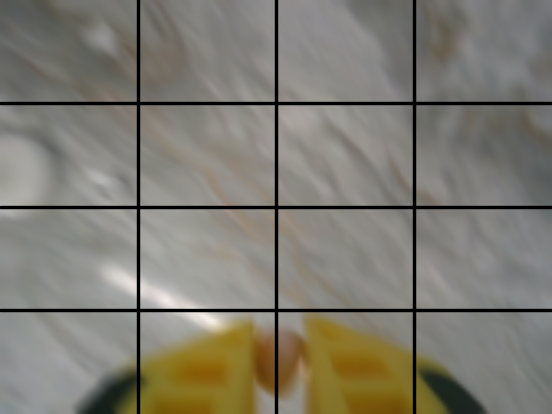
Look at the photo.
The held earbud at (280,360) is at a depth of 8.8 cm.
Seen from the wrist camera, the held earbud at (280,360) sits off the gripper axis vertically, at 0.2 cm down.
